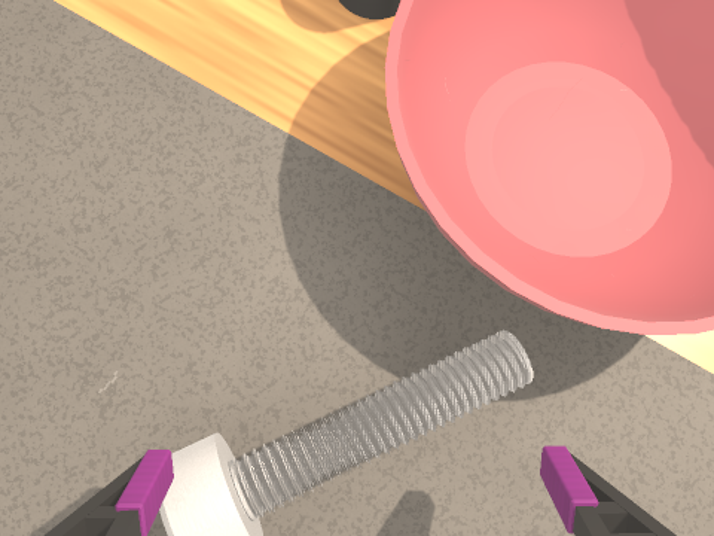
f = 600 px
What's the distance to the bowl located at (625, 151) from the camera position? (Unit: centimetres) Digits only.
19.0
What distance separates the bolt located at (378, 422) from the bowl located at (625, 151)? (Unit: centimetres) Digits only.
11.7
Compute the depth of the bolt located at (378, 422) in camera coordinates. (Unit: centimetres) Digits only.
14.8
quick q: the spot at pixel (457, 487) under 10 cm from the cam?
No
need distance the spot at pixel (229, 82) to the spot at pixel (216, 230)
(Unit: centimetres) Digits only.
5.0
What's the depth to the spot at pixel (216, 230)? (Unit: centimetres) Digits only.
17.9
